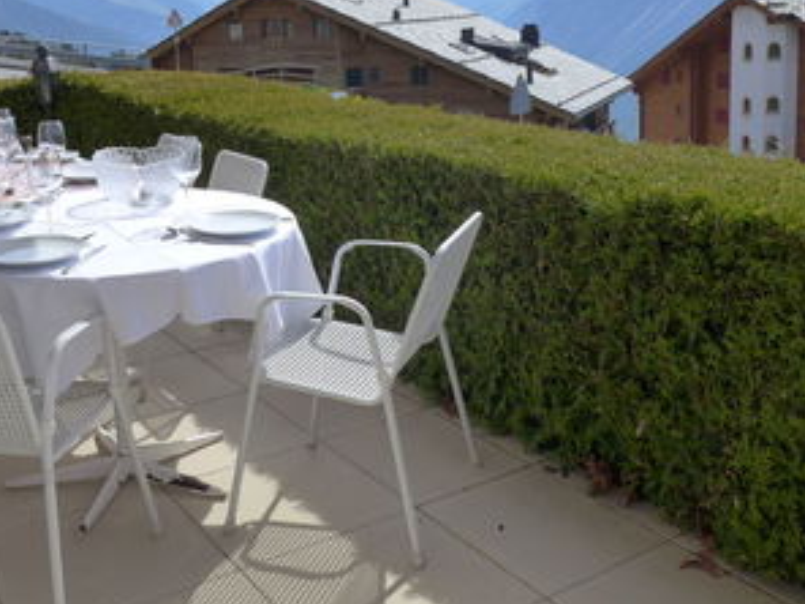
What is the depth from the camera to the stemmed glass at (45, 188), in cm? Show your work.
Edge pixels: (49, 143), (42, 222)
Physical size across the view ≈ 29.2 cm
Size in the image = √((49 − 42)² + (222 − 143)²) = 79 px
Focal length ≈ 990 px
Distance from the camera = focal length × physical size ÷ size in the image = 990 × 29.2 ÷ 79 = 365.9 cm
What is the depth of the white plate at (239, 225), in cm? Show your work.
Edge pixels: (186, 225), (281, 221)
Physical size across the view ≈ 30.4 cm
Size in the image = √((281 − 186)² + (225 − 221)²) = 95 px
Distance from the camera = focal length × physical size ÷ size in the image = 990 × 30.4 ÷ 95 = 316.8 cm
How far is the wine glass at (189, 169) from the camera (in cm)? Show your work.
Edge pixels: (192, 135), (186, 195)
Physical size across the view ≈ 20.9 cm
Size in the image = √((192 − 186)² + (195 − 135)²) = 60 px
Distance from the camera = focal length × physical size ÷ size in the image = 990 × 20.9 ÷ 60 = 344.9 cm
